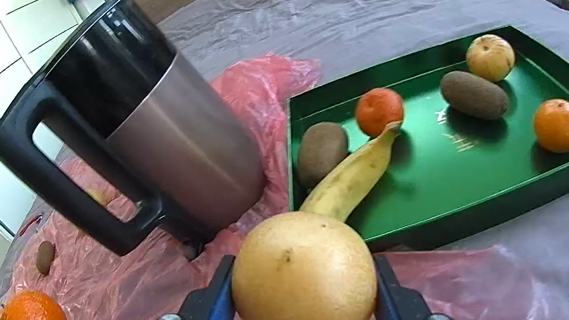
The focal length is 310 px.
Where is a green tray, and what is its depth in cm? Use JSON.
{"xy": [460, 175], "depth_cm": 21.8}
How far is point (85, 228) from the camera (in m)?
0.18
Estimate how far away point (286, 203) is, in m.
0.26
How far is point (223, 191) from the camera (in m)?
0.27
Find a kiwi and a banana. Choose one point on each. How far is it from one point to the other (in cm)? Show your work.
Kiwi: at (468, 93), depth ≈ 23.7 cm
Banana: at (336, 196), depth ≈ 21.5 cm
Offset across the image ≈ 14.9 cm
Depth offset = 23.7 − 21.5 = 2.2 cm
Straight-line distance = √(offset across the image² + depth offset²) = √(14.9² + 2.2²) = 15.1 cm
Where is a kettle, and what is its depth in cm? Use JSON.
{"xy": [117, 93], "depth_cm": 18.7}
